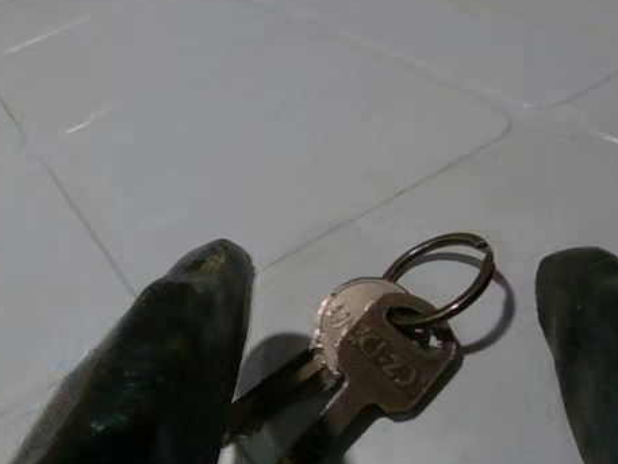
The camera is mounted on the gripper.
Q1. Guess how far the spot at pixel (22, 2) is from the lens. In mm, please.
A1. about 382 mm

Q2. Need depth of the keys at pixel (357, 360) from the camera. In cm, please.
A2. about 10.4 cm

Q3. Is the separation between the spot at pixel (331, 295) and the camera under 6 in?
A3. yes

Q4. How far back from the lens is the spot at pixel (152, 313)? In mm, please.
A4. about 73 mm

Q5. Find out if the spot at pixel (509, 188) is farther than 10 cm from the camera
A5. yes

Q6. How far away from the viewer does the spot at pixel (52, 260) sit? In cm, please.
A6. about 16.4 cm

